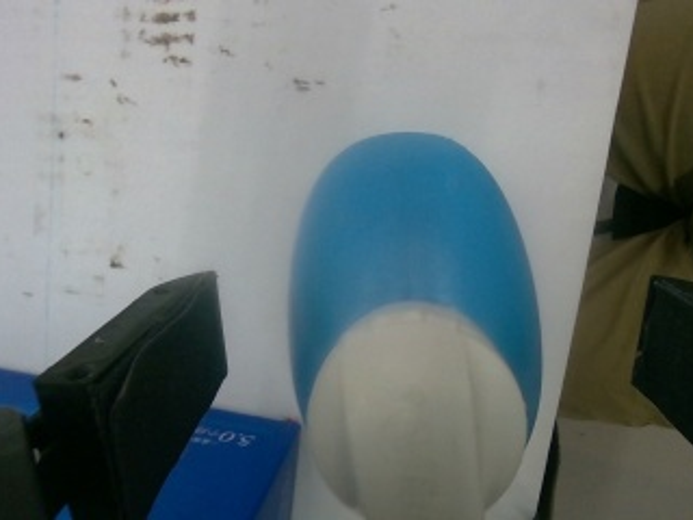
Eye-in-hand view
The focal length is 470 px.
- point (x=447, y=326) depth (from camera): 7 cm
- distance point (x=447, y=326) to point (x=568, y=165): 21 cm
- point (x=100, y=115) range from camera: 27 cm
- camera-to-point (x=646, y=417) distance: 37 cm
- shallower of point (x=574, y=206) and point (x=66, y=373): Point (x=66, y=373)
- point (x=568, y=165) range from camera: 24 cm
